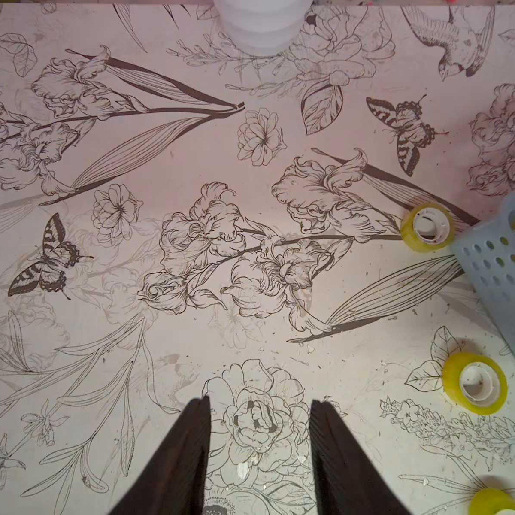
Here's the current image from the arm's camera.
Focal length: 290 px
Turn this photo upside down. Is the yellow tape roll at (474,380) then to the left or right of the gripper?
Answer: left
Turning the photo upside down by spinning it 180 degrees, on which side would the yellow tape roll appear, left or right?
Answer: left
